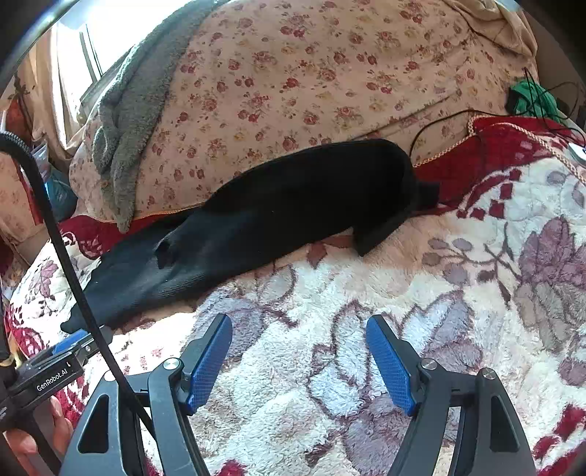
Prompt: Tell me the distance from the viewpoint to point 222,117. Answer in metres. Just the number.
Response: 0.382

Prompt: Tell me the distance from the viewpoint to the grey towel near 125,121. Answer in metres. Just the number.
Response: 0.385

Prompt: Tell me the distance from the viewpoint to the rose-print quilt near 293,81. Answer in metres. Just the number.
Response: 0.339

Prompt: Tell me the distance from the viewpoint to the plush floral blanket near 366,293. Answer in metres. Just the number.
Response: 0.180

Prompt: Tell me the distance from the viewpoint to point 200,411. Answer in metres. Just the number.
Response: 0.130

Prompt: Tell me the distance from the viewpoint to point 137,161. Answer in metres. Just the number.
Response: 0.437

